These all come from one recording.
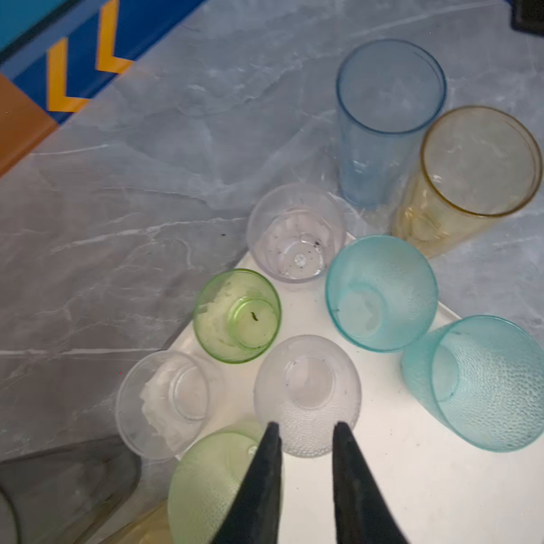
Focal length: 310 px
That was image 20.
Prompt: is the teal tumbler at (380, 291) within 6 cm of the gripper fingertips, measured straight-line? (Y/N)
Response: N

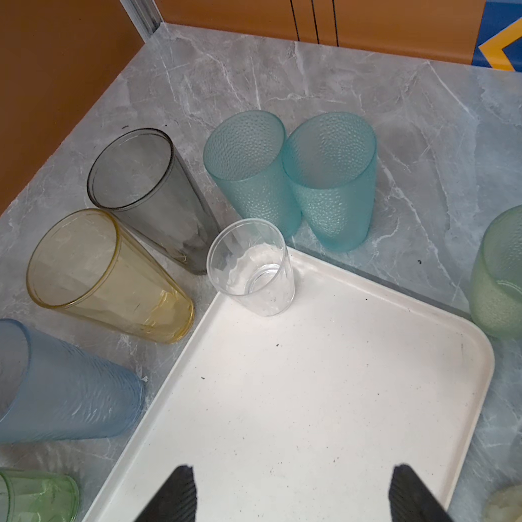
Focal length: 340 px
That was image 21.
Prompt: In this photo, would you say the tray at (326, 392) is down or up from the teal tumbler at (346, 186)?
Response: down

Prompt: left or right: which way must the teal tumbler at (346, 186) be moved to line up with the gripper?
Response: left

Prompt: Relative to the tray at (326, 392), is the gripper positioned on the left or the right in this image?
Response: left

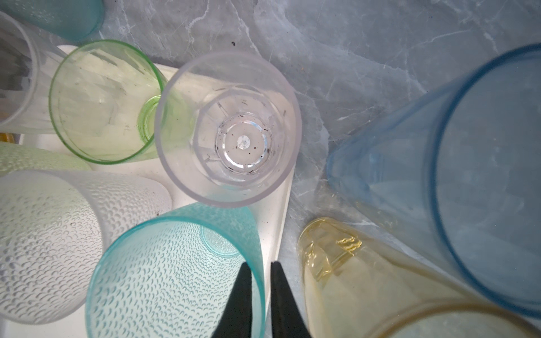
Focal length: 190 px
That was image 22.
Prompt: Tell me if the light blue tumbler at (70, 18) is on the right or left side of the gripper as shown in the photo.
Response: left

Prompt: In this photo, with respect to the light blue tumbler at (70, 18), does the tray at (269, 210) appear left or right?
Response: right

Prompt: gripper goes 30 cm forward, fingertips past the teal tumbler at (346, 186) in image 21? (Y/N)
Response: Y

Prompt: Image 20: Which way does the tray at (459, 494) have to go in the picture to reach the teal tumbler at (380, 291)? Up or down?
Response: up

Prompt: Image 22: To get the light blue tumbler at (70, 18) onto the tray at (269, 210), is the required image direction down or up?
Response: down

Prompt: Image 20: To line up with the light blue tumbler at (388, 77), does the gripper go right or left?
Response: right

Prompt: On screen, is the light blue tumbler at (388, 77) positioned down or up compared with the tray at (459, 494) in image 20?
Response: up

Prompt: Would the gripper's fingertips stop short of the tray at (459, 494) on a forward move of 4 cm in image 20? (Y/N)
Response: Y

